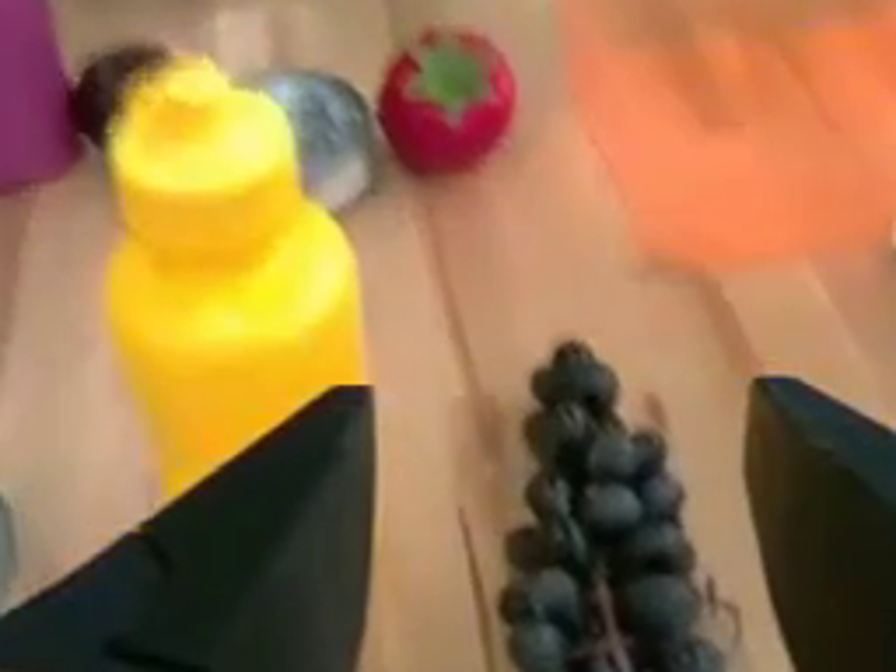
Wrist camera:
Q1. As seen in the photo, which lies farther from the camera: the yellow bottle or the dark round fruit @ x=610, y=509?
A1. the dark round fruit

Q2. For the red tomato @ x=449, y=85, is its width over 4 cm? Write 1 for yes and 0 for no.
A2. 1

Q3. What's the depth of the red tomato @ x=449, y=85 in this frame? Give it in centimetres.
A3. 52.0 cm

